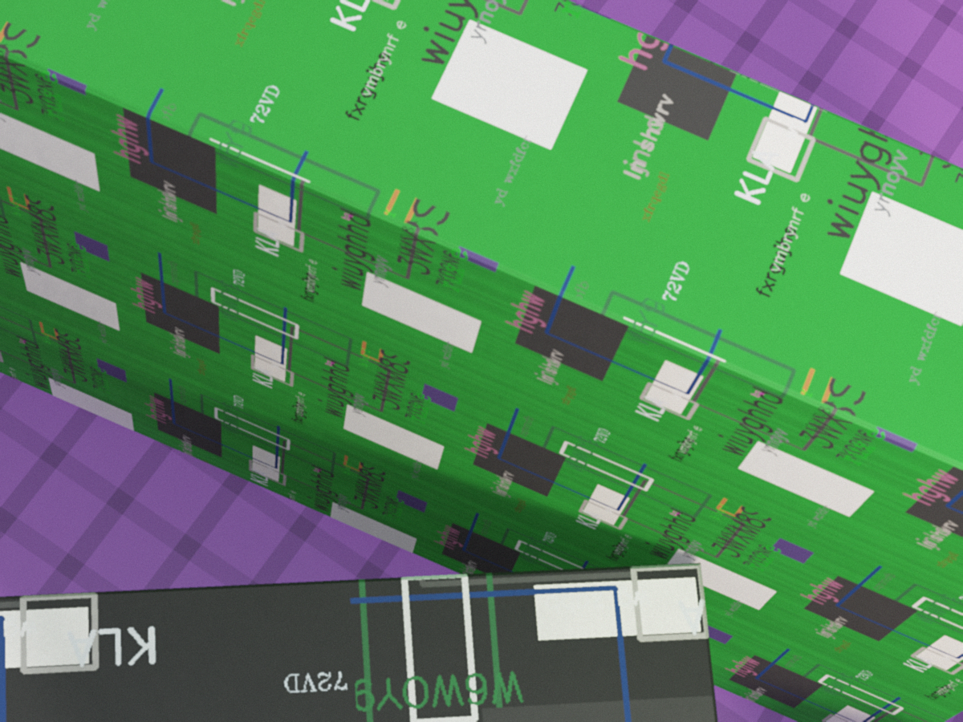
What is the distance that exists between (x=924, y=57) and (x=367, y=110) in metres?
0.283

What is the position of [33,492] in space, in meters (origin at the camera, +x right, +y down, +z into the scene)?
(-0.112, 0.033, 0.559)

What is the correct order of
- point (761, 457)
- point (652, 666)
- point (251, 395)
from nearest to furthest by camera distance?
point (761, 457)
point (652, 666)
point (251, 395)

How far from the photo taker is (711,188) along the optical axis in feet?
1.277

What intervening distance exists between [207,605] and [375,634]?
0.115ft

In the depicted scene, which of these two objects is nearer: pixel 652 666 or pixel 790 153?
pixel 790 153

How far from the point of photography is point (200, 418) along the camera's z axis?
53.2cm

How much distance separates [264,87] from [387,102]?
0.84 inches

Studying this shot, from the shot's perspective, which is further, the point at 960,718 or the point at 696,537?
the point at 960,718

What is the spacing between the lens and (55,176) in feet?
1.399

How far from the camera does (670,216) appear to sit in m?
0.387

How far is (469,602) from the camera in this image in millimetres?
464

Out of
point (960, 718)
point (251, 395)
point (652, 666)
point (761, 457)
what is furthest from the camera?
point (960, 718)

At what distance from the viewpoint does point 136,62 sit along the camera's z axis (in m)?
0.386

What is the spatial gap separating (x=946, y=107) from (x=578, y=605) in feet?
0.741

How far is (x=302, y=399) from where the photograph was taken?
1.602ft

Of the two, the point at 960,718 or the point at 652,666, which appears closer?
the point at 652,666

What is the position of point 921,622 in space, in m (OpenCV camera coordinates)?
(0.090, 0.053, 0.455)

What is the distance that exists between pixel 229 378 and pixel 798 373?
160mm

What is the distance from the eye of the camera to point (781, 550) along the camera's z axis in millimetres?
450

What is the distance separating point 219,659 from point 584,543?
0.090m

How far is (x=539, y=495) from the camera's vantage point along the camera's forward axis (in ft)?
1.578

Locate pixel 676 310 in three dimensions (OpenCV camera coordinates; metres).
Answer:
(0.033, -0.009, 0.381)
